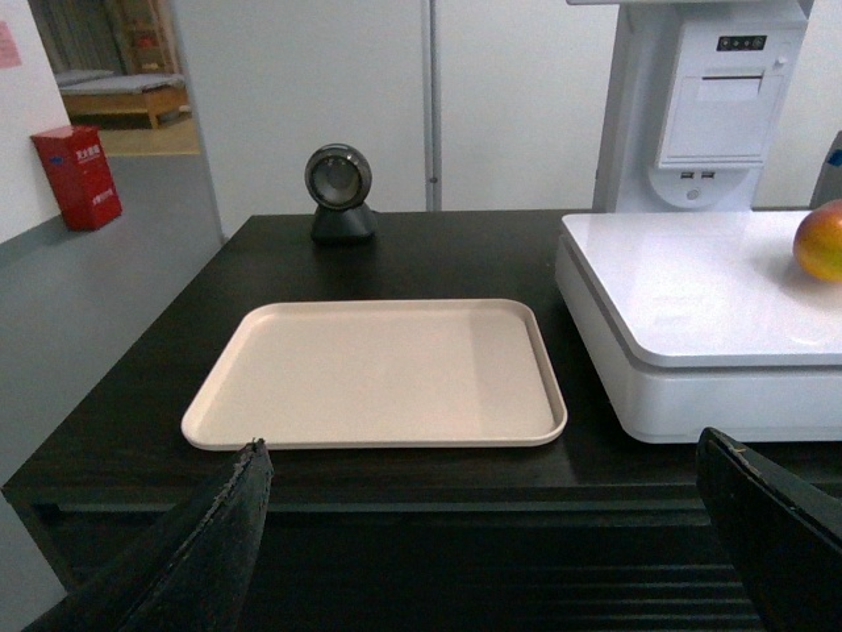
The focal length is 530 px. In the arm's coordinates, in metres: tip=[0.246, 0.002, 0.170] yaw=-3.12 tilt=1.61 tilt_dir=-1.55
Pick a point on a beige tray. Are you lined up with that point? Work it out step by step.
Beige tray: pixel (366, 374)
Going straight down, the gripper lands: below the picture
Gap right in the picture ~ -0.070 m
Gap up in the picture ~ 0.327 m
Picture right, in the arm's axes = (cos(yaw), sin(yaw)) = (cos(-3.12), sin(-3.12)) = (-1.000, -0.022)
Picture up, in the arm's axes = (-sin(yaw), cos(yaw)) = (0.022, -1.000)
Move = gap right * picture right + gap up * picture up = -0.070 * (-1.000, -0.022) + 0.327 * (0.022, -1.000) = (0.077, -0.325) m
Goal = tip + move = (0.246, 0.002) + (0.077, -0.325) = (0.323, -0.323) m
Distance to move = sqrt(0.077**2 + (-0.325)**2) = 0.334 m
Lined up (within 0.02 m)? 0.334 >= 0.02, so no
